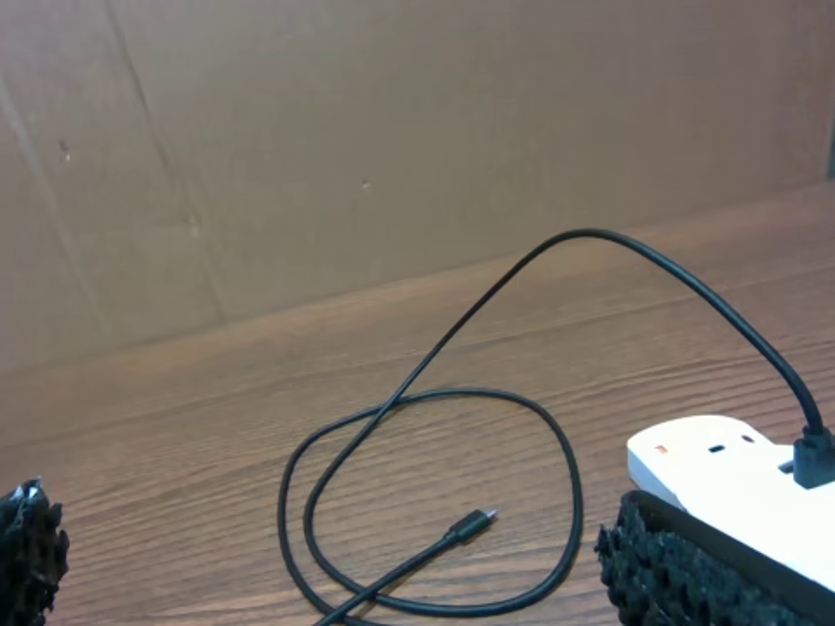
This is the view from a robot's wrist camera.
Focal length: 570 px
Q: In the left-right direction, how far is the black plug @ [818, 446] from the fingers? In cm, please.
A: Right 17.5 cm
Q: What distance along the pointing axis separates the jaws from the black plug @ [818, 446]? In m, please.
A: 0.097 m
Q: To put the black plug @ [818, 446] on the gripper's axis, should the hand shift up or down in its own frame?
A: Down
